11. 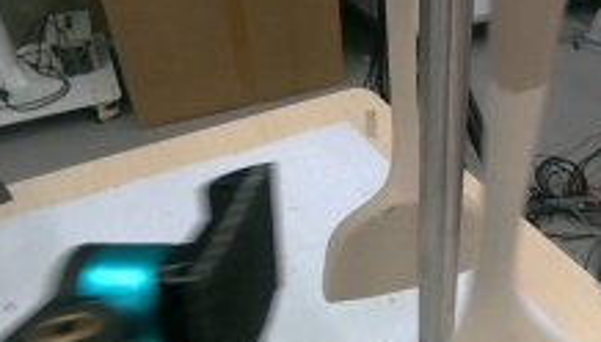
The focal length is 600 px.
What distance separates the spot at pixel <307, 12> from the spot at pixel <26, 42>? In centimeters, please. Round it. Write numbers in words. one hundred sixteen centimetres
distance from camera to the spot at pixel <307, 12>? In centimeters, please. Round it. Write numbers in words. two hundred centimetres
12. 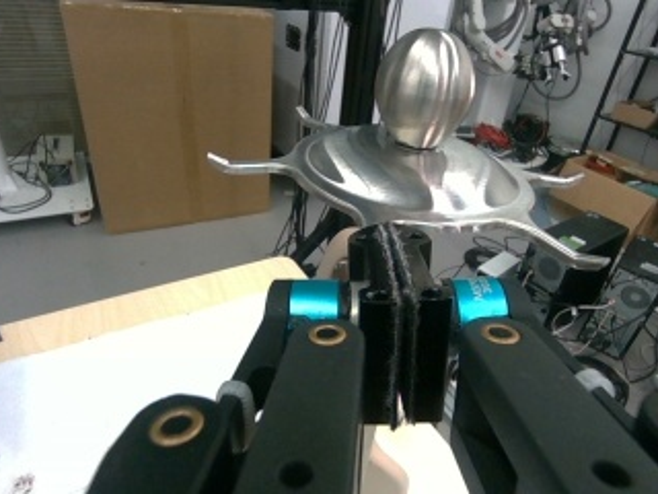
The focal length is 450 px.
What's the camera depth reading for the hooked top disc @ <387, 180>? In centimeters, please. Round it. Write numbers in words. fourteen centimetres
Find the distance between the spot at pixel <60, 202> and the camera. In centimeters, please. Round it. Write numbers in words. one hundred ninety centimetres
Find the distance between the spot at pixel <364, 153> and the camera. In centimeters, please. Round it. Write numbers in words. fifteen centimetres
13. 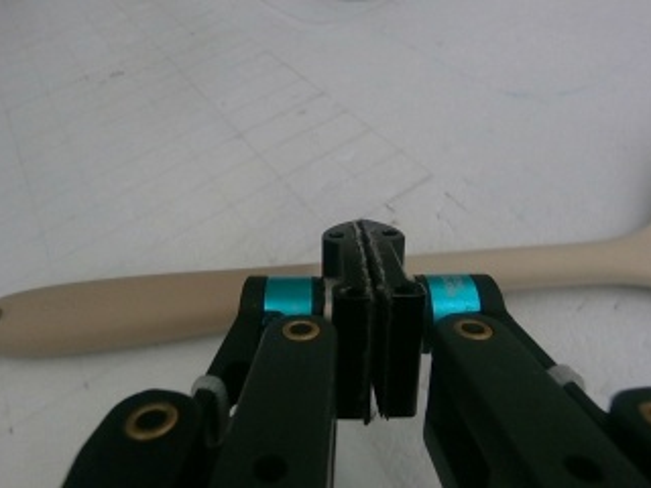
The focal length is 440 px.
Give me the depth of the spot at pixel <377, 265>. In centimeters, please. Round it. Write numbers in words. nine centimetres
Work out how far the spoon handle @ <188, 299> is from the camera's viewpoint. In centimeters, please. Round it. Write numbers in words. thirteen centimetres
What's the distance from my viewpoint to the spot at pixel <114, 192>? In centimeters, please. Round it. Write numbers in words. nineteen centimetres
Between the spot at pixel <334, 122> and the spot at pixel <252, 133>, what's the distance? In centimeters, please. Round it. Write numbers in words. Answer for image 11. ten centimetres
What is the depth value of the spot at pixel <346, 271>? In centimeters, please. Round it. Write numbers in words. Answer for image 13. eight centimetres
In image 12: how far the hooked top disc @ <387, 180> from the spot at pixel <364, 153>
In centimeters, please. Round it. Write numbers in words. two centimetres
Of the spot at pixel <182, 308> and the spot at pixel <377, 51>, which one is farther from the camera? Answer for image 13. the spot at pixel <377, 51>
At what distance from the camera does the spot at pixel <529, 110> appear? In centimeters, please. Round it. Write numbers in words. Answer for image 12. three hundred five centimetres
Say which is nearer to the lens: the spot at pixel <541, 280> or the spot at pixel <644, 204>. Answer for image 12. the spot at pixel <541, 280>
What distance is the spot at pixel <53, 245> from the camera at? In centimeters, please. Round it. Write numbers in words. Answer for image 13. seventeen centimetres
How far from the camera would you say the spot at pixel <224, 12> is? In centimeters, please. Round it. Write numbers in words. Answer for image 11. one hundred ninety-two centimetres
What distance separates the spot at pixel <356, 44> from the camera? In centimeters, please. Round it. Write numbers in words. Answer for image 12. one hundred twenty-four centimetres
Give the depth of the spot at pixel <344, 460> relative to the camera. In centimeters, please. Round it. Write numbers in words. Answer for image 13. eleven centimetres
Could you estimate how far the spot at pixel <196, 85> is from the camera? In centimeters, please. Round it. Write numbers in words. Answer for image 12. one hundred seventy-three centimetres
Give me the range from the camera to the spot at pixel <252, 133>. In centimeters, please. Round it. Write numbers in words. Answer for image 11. seventy-two centimetres
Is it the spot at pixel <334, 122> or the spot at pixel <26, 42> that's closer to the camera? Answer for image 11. the spot at pixel <334, 122>
